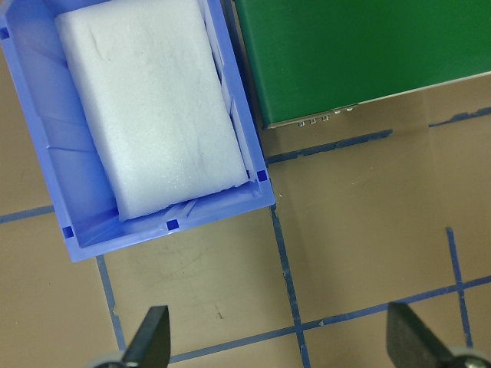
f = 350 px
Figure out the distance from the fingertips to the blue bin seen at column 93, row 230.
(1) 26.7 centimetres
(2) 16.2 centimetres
1
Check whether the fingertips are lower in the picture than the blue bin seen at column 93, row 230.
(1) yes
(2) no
1
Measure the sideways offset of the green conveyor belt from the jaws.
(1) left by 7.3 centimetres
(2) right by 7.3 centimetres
2
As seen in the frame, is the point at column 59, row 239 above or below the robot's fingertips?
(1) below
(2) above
2
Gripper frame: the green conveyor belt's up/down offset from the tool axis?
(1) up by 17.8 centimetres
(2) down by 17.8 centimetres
1
